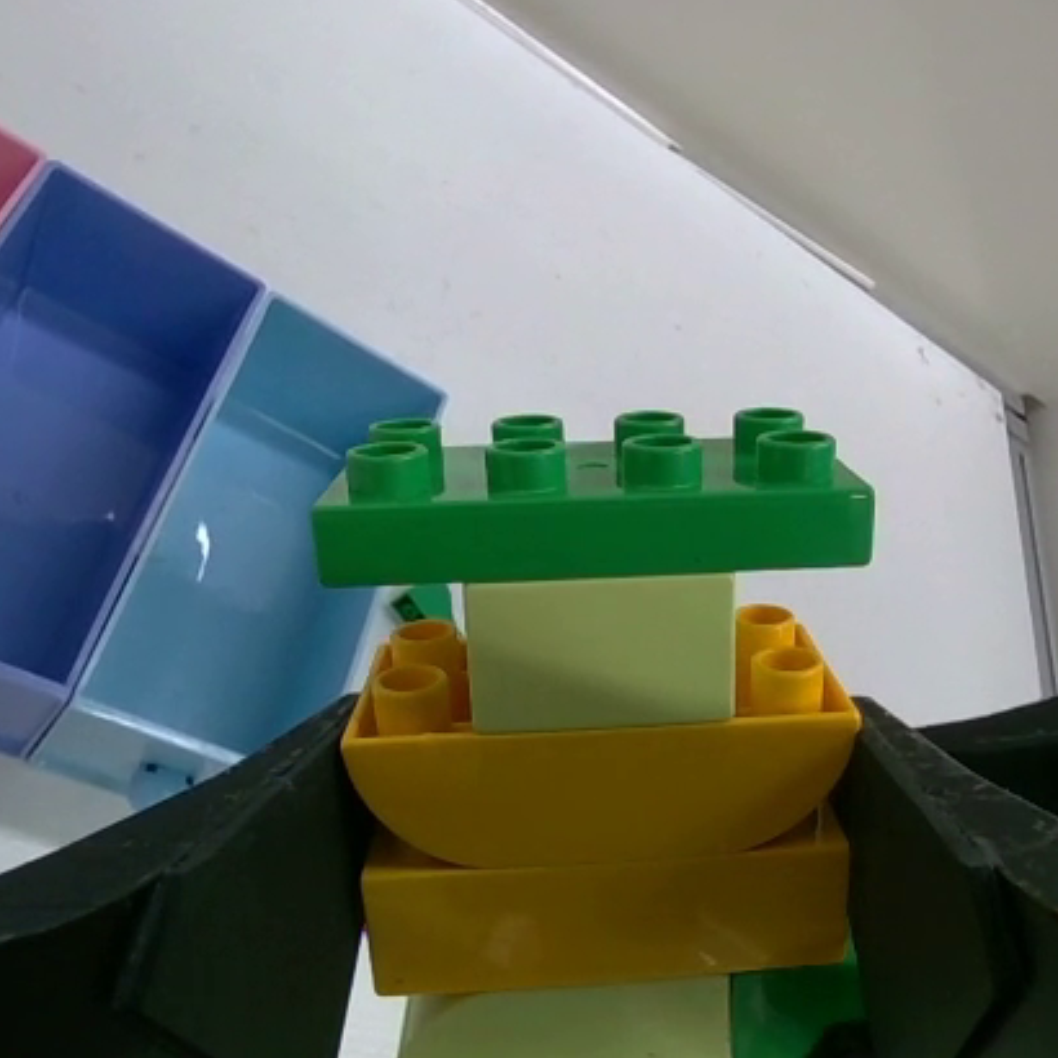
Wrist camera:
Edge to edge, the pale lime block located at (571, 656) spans 1.8 centimeters.
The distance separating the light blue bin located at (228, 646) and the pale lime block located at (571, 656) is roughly 29.4 centimeters.
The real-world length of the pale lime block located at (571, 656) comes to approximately 3.1 centimeters.
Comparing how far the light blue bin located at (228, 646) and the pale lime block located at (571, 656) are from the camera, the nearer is the pale lime block.
